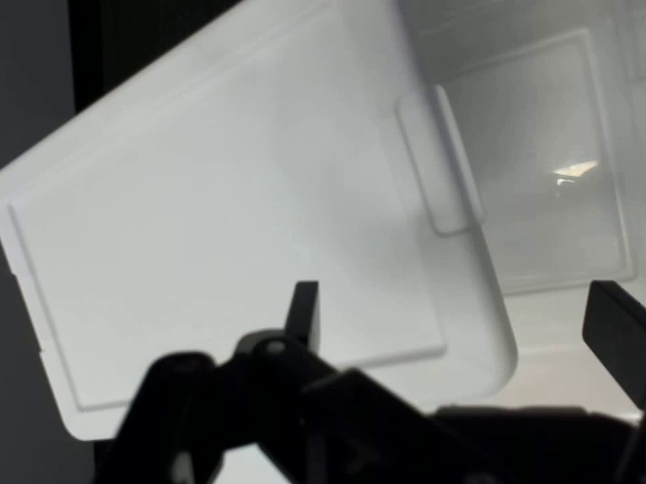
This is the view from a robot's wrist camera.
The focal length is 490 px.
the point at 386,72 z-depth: 19.9cm.
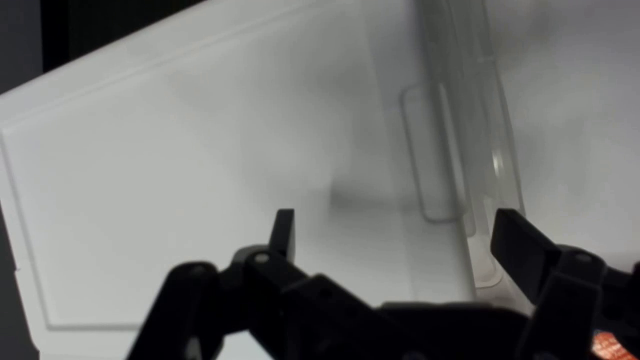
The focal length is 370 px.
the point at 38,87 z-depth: 22.9cm.
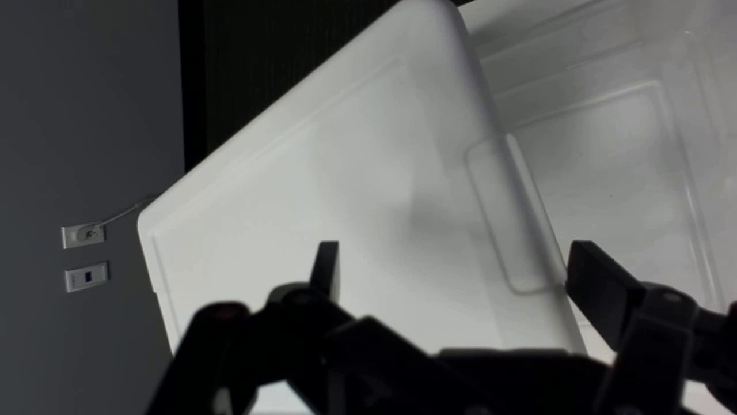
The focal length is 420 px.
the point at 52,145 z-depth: 122.7cm.
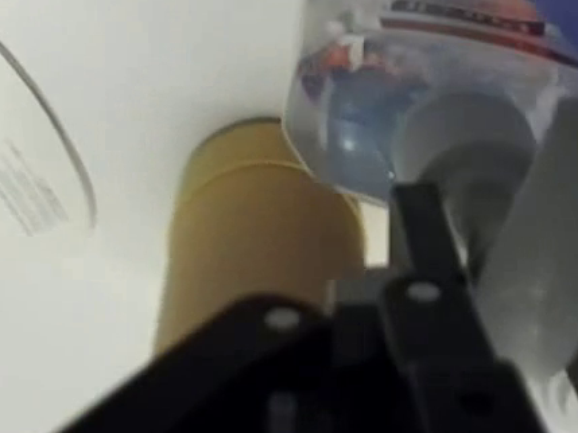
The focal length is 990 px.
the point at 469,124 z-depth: 17.7cm.
